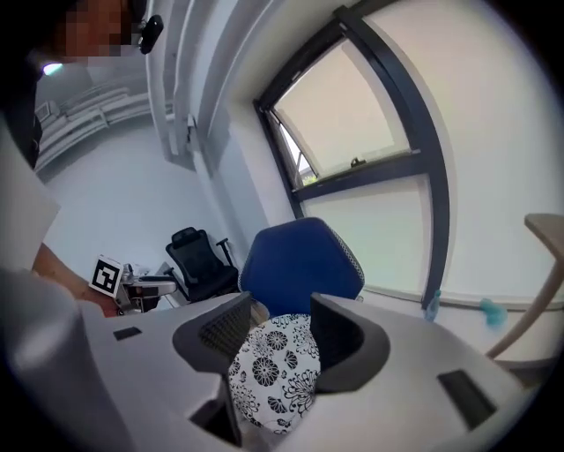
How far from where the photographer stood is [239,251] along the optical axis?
137.0 centimetres

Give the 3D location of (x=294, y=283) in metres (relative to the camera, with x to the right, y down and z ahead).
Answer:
(0.039, 0.194, 0.427)

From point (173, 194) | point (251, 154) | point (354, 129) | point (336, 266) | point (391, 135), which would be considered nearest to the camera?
point (336, 266)

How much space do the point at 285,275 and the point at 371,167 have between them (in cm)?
61.8

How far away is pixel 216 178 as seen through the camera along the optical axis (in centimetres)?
132.8

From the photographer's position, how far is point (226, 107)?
730 millimetres

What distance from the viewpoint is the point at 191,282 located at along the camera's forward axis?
1.166 metres

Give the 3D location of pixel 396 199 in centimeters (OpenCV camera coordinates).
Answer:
(55.7, -13.4, 53.4)

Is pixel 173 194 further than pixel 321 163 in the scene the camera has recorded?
Yes

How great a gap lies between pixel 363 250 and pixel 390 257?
0.179 meters

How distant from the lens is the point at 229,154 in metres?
0.962

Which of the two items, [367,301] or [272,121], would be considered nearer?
[367,301]

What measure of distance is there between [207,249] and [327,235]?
140.9 cm

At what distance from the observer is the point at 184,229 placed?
131.1 cm

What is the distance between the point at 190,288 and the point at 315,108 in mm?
1844

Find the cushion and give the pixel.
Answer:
(268, 371)

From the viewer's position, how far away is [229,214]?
4.506ft

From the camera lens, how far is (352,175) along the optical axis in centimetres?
62.8
